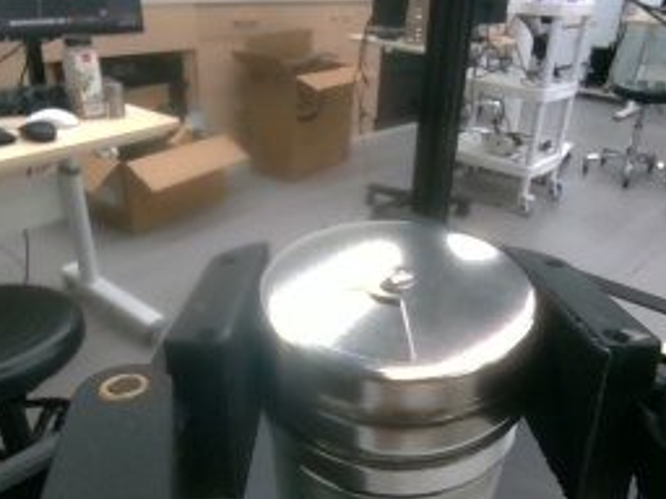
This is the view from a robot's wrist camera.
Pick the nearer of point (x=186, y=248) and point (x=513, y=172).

Point (x=186, y=248).

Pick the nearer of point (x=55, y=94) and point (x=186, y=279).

Point (x=55, y=94).

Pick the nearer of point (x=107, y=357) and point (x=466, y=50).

Point (x=466, y=50).

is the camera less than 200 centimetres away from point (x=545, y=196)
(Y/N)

N.

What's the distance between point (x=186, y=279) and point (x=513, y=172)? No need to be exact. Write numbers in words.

One hundred fifty-four centimetres.

